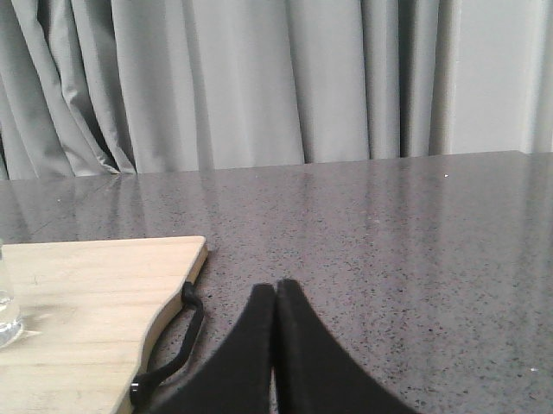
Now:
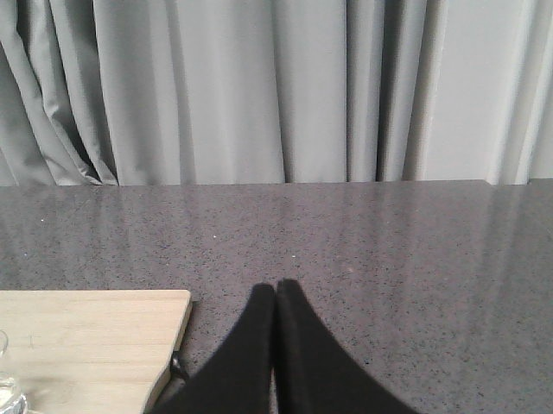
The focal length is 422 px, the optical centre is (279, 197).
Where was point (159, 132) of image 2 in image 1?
[176, 117]
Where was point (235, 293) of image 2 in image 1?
[253, 243]
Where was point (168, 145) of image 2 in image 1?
[185, 130]
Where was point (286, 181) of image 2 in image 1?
[306, 162]
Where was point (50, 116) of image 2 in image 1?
[68, 101]
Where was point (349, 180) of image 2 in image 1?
[372, 157]
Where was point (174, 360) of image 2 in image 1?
[186, 289]
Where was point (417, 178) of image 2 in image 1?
[445, 152]
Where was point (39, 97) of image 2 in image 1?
[58, 83]
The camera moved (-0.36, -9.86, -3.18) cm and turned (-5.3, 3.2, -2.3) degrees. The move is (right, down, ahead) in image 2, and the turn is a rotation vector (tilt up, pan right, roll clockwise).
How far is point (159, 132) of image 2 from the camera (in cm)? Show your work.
Match in image 1: (176, 117)
Lens distortion: small
With the camera's turn undone = (176, 117) rotated by (5.3, -3.2, 2.3) degrees = (152, 69)
Parallax in y = 69 − 132 = -63 px
Pixels from centre = 69 − 197 = -128 px
Depth = (focal length × move down − pixels from centre × move ahead) / parallax = (422 × (-9.86) − (-128) × (-3.18)) / (-63) = (-4160.92 − 407.04) / (-63) = -4567.96 / (-63) = 72.5 cm
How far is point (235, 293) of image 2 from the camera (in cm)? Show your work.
Match in image 1: (253, 243)
Lens distortion: small
With the camera's turn undone = (253, 243) rotated by (5.3, -3.2, 2.3) degrees = (228, 202)
Parallax in y = 202 − 293 = -91 px
Pixels from centre = 202 − 197 = 5 px
Depth = (focal length × move down − pixels from centre × move ahead) / parallax = (422 × (-9.86) − 5 × (-3.18)) / (-91) = (-4160.92 − (-15.9)) / (-91) = -4145.02 / (-91) = 45.5 cm
